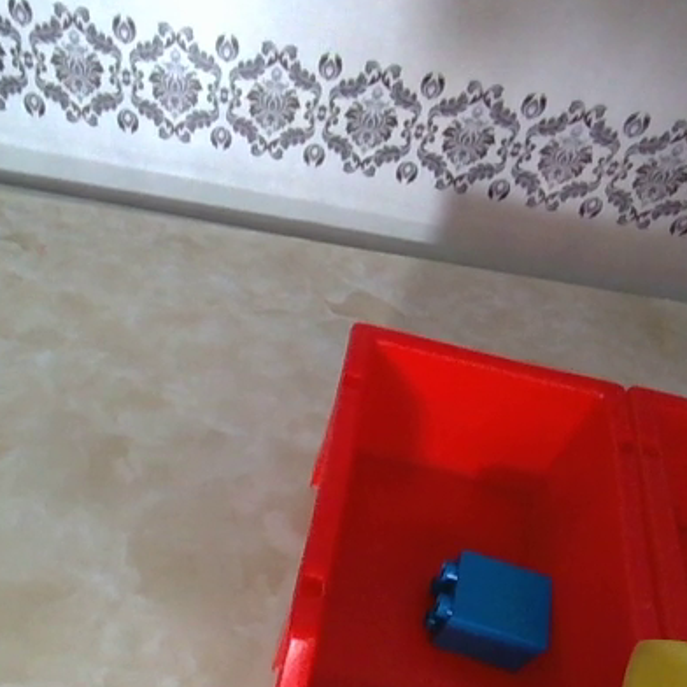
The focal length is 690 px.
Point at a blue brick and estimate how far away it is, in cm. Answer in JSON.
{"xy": [491, 609], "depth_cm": 27.3}
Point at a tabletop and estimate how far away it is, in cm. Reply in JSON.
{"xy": [23, 451], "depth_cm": 33.2}
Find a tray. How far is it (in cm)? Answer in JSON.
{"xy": [479, 416], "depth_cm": 31.0}
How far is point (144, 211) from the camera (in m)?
0.464
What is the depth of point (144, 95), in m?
0.419
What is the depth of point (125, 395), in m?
0.359
